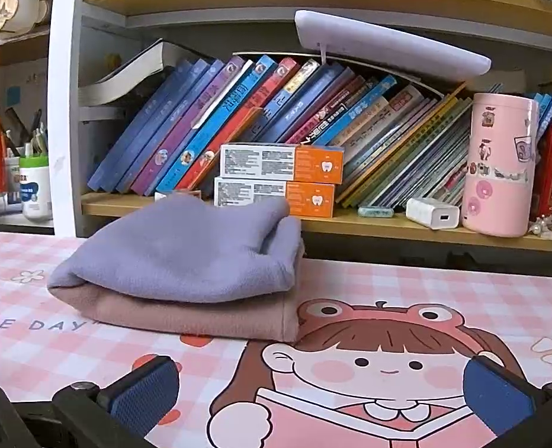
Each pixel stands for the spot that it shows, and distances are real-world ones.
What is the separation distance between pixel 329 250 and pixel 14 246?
412 mm

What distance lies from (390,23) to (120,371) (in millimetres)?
522

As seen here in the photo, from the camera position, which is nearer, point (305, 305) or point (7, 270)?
point (305, 305)

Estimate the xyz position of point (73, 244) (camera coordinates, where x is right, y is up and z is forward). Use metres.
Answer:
(-0.259, -0.022, 0.521)

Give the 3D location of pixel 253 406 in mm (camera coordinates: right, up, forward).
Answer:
(-14, -103, 237)

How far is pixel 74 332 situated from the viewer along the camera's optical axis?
0.309 meters

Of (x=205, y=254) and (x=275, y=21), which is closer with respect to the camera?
(x=205, y=254)

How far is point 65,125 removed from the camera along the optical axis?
1.704ft

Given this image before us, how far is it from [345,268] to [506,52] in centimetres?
40.7

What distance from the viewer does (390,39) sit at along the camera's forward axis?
0.418 meters

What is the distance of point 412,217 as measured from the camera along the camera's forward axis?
1.670ft

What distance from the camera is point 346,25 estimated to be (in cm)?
42.0

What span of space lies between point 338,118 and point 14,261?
17.09 inches

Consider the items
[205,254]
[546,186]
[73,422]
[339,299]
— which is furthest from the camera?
[546,186]

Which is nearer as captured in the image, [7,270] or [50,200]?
[7,270]

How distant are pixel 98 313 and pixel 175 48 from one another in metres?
0.383

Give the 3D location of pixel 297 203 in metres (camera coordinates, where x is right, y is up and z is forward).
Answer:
(0.025, 0.025, 0.522)

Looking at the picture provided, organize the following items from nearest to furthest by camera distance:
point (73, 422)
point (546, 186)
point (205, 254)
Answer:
point (73, 422), point (205, 254), point (546, 186)

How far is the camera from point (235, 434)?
0.698 feet

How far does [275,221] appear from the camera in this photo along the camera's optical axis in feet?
1.346

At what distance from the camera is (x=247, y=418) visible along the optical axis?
22.6cm

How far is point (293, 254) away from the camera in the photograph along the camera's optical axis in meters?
0.326

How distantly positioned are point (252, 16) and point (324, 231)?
32.2 centimetres
